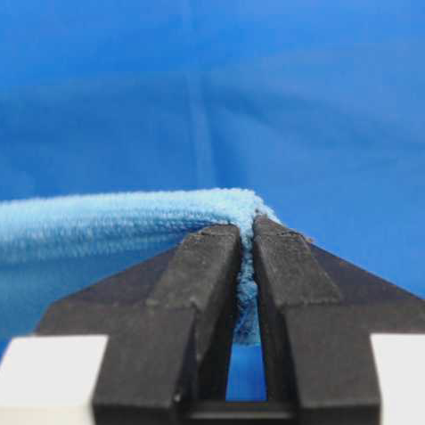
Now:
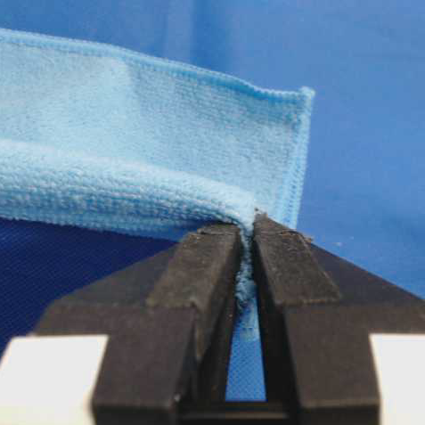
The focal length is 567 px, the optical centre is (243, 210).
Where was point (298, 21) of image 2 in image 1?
[291, 155]
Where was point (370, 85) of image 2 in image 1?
[357, 190]
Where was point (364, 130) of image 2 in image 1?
[360, 229]
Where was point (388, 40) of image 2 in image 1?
[365, 146]
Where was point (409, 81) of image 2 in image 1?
[389, 176]
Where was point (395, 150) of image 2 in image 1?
[388, 238]
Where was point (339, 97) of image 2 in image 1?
[334, 208]
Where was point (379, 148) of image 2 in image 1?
[374, 241]
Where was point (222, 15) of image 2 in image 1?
[232, 171]
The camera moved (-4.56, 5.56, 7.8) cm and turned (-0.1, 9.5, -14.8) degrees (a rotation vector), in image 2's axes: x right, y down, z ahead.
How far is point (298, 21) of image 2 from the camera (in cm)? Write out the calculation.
Match in image 1: (291, 155)
Lens distortion: small
With the camera's turn undone = (291, 155) rotated by (0.1, -9.5, 14.8) degrees = (210, 156)
Shift in y = 156 - 21 = 135 px
Pixels from centre = 156 - 210 = -54 px
Depth = (focal length * move down - pixels from centre * move ahead) / shift = (567 * 5.56 - (-54) * 7.8) / 135 = (3152.52 - (-421.2)) / 135 = 3573.72 / 135 = 26.5 cm
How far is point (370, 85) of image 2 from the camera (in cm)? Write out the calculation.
Match in image 1: (357, 190)
Lens distortion: small
With the camera's turn undone = (357, 190) rotated by (0.1, -9.5, 14.8) degrees = (264, 207)
Shift in y = 207 - 85 = 122 px
Pixels from centre = 207 - 210 = -3 px
Depth = (focal length * move down - pixels from centre * move ahead) / shift = (567 * 5.56 - (-3) * 7.8) / 122 = (3152.52 - (-23.4)) / 122 = 3175.92 / 122 = 26.0 cm
